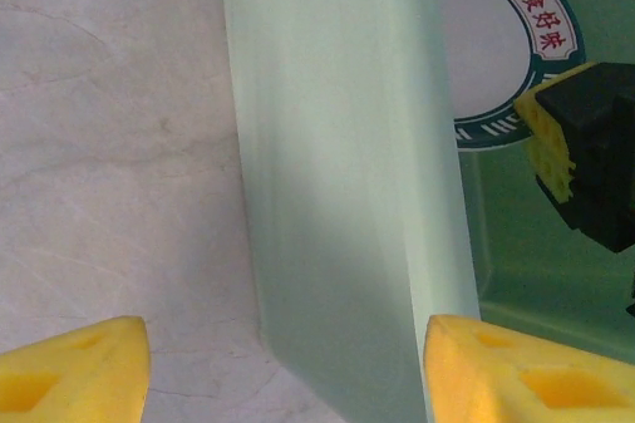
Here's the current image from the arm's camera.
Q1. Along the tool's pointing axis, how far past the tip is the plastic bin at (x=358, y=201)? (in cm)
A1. 7.6 centimeters

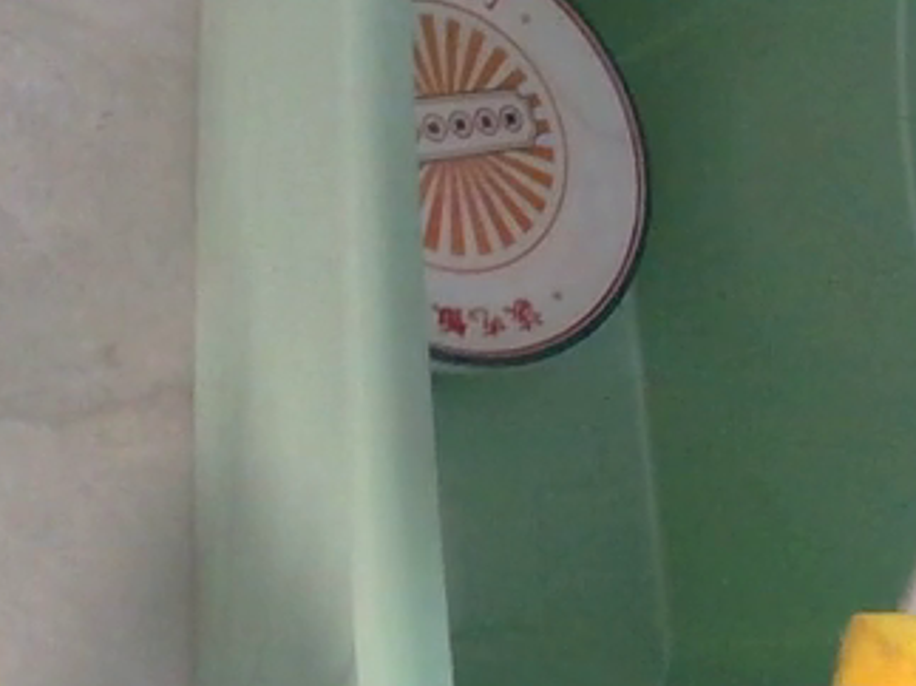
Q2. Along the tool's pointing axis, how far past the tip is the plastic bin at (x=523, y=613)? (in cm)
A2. 25.6 centimeters

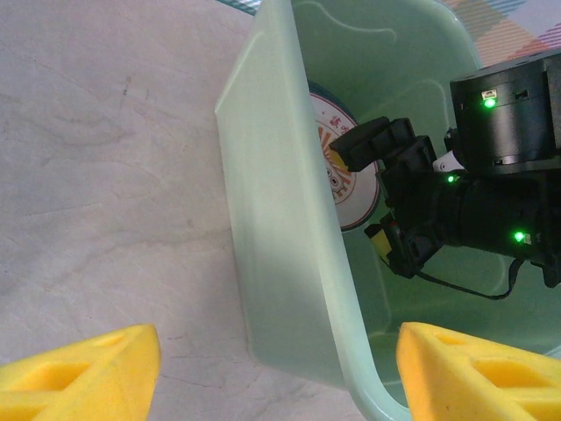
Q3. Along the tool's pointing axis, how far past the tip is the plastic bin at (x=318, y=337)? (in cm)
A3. 9.4 centimeters

